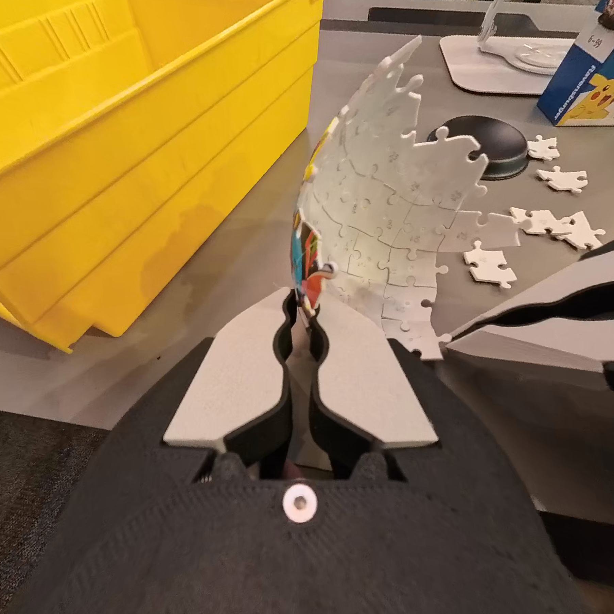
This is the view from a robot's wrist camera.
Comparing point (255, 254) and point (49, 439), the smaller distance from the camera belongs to point (255, 254).
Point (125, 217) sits 128 millimeters from the camera.
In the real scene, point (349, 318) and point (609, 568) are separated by 177 millimeters, point to point.
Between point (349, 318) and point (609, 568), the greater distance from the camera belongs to point (609, 568).
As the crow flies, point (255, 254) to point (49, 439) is 972 millimeters.
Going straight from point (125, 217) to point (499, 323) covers 185 millimeters.
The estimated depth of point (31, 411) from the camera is 139 millimeters.
